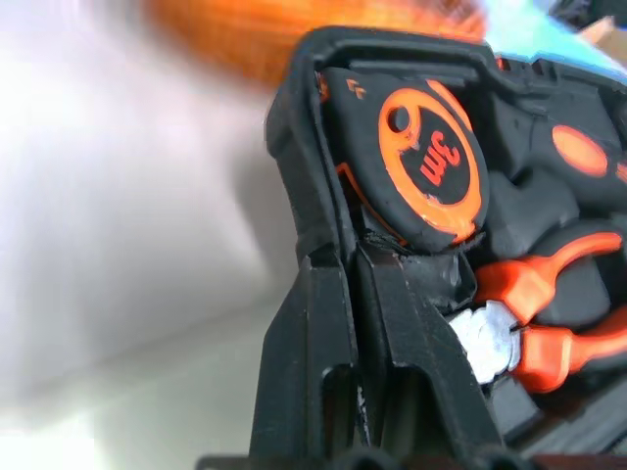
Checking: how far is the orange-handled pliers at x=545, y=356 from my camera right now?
0.110 meters
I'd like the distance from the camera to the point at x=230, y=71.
0.203 meters
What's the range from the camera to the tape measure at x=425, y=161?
0.106 meters
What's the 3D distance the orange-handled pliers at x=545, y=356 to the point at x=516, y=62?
0.108 meters
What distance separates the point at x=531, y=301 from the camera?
0.113 meters
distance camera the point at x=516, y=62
0.146 meters
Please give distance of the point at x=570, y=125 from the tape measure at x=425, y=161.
0.090 meters
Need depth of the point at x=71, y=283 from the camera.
0.129 meters
